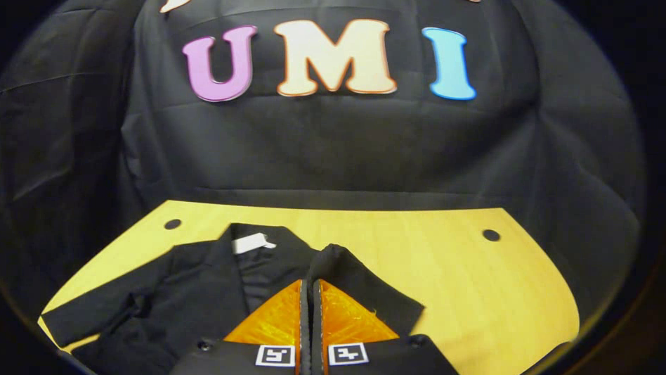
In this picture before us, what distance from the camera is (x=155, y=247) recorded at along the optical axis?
41.7 cm

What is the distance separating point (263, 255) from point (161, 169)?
2.272 feet

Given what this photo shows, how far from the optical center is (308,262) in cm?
40.0

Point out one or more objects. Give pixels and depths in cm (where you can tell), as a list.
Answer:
- smooth tabletop (478, 278): 34.1 cm
- black garment (176, 300): 27.4 cm
- sleeve (369, 296)

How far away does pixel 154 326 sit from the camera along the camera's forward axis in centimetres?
20.2

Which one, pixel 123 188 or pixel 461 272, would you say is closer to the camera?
pixel 461 272

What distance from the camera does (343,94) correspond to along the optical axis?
66.9 centimetres

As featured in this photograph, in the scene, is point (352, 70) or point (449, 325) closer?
point (449, 325)

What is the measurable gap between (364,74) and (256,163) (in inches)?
19.37

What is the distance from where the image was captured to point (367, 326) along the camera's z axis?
8.4cm

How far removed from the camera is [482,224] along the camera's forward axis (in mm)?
516

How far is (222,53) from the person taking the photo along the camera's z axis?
60.4 centimetres

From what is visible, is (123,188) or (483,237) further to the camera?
(123,188)

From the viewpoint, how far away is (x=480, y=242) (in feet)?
1.465

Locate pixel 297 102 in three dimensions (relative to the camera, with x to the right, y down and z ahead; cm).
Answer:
(-10.4, -30.8, 68.4)

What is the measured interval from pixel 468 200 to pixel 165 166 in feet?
3.990

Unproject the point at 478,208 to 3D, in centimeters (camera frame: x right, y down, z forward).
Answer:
(59.2, 8.3, 80.3)

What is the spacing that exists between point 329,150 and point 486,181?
618mm
